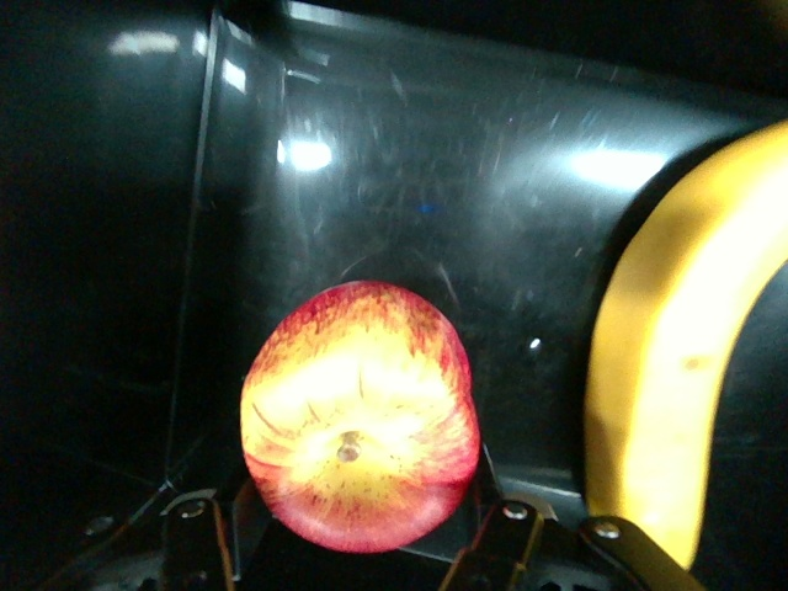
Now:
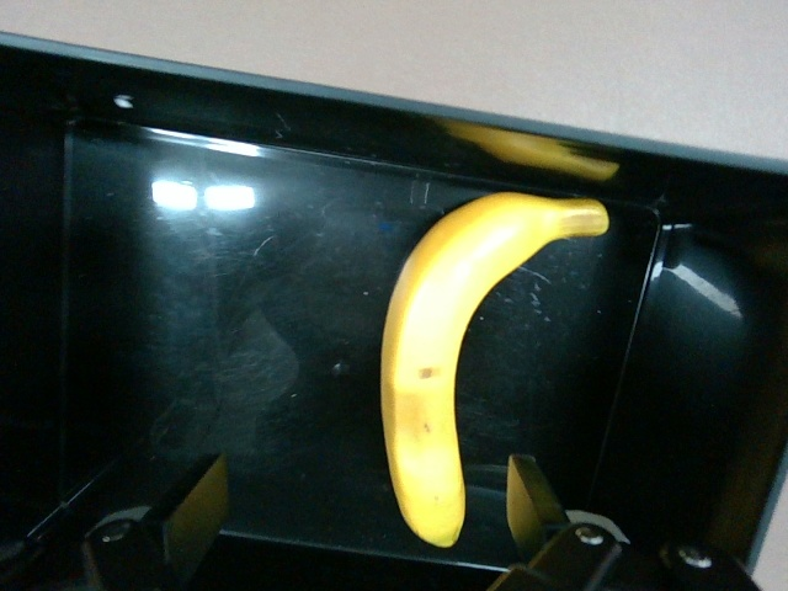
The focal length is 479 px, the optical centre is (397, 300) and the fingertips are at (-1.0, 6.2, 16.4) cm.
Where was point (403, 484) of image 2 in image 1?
[622, 507]
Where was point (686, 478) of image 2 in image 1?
out of view
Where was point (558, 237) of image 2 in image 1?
out of view
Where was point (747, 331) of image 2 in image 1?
out of view
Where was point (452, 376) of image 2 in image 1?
[721, 370]
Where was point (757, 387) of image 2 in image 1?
out of view
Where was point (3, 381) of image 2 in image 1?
[124, 329]
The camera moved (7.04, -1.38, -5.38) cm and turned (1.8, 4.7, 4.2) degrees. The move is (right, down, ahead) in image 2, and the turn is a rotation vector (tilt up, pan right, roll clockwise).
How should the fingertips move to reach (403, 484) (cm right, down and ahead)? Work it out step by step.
Same point in image 1: (622, 507)
Lens distortion: small
Corrected for the turn = (622, 507) rotated by (-1.8, -4.7, -4.2) degrees = (593, 502)
Shift in x = 593 - 403 = 190 px
Pixels from centre = 593 - 397 = 196 px
Depth = (focal length * move right - pixels from centre * move ahead) / shift = (479 * 7.04 - 196 * (-5.38)) / 190 = (3372.16 - (-1054.48)) / 190 = 4426.64 / 190 = 23.3 cm
Right of the camera = (x - centre x) * depth / focal length = (403 - 397) * 23.3 / 479 = 0.3 cm
Down from the camera = (y - centre y) * depth / focal length = (484 - 300) * 23.3 / 479 = 9.0 cm
Offset = (right, down, depth) - fingertips = (0.3, 9.0, 23.3) - (-1.0, 6.2, 16.4) = (1.3, 2.8, 6.9) cm
Between the fingers? no
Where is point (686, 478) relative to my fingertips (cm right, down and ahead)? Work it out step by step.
Same point in image 1: out of view, so can't triangulate
Depth ≈ 20.7 cm
Right of the camera ≈ 12.6 cm
Down from the camera ≈ 7.8 cm
Offset = (right, down, depth) - fingertips = (12.6, 7.8, 20.7) - (-1.0, 6.2, 16.4) = (13.6, 1.6, 4.3) cm
Between the fingers? no
